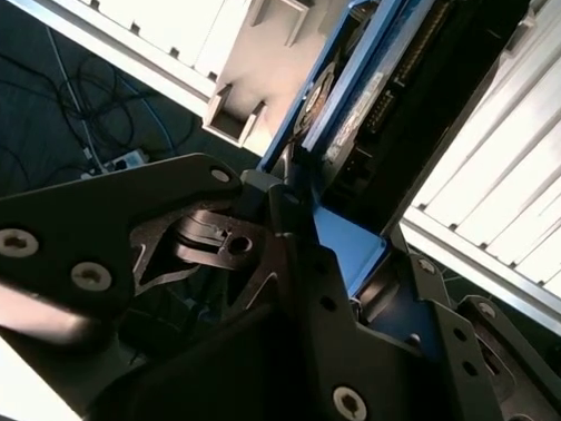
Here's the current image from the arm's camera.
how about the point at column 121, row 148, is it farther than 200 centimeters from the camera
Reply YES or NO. NO.
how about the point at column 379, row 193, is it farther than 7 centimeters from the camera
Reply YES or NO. YES.
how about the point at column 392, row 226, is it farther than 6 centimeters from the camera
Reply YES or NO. YES.
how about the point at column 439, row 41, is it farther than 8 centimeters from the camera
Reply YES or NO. YES.
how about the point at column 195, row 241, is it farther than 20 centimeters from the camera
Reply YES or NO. NO.
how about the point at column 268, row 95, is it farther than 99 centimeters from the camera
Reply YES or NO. NO.
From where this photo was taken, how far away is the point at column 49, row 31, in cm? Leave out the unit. 120.5
